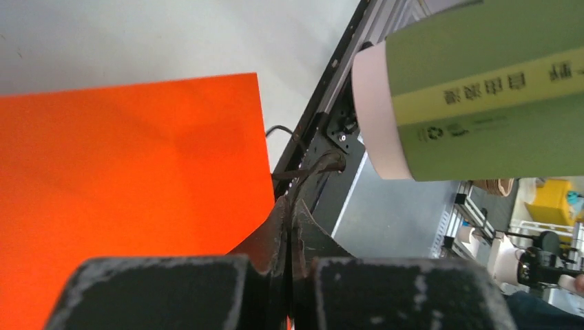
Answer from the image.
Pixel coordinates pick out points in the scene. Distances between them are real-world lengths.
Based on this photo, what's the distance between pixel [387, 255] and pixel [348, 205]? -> A straight line from pixel [387, 255] to pixel [348, 205] would be 6.6 in long.
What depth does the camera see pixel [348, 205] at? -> Pixel [348, 205] is at a depth of 20.6 in.
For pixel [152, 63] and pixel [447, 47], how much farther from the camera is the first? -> Measured from the camera, pixel [152, 63] sits behind pixel [447, 47] by 8.9 in.
